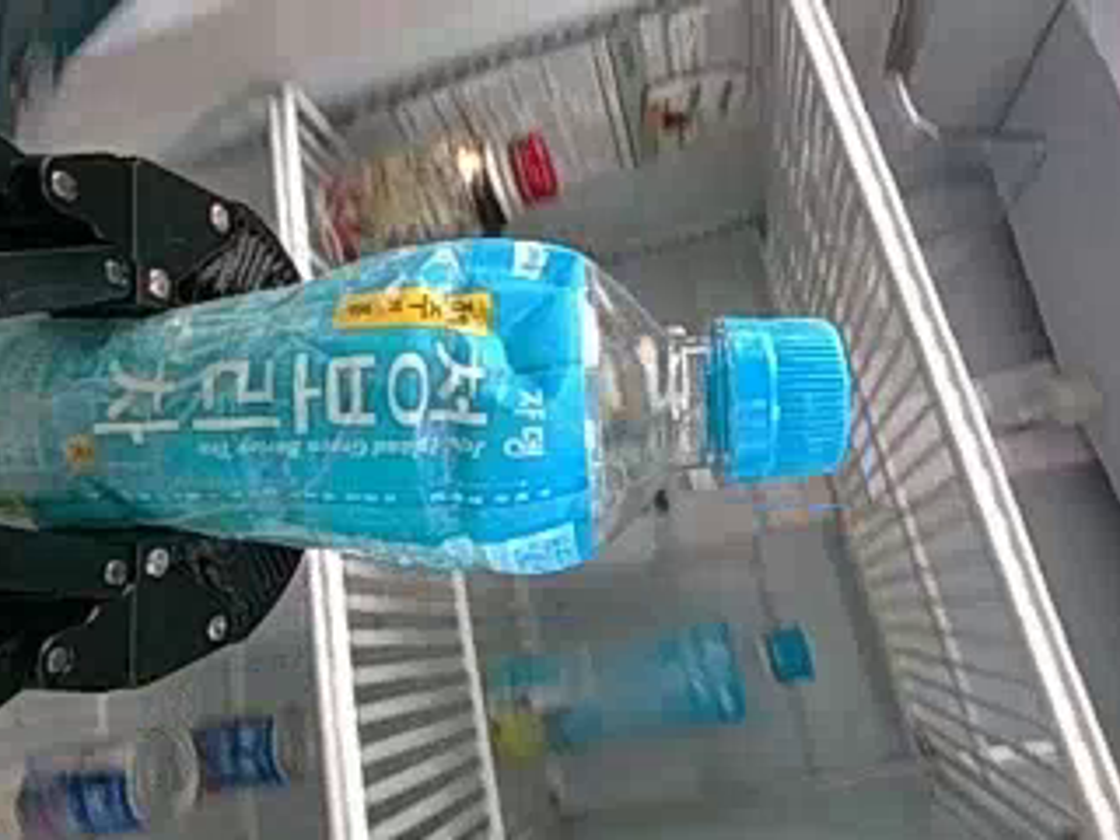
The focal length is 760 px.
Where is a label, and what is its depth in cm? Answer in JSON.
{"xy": [236, 743], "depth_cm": 50.7}
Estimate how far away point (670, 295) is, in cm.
70.0
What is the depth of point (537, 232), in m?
0.64
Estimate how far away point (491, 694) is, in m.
0.48
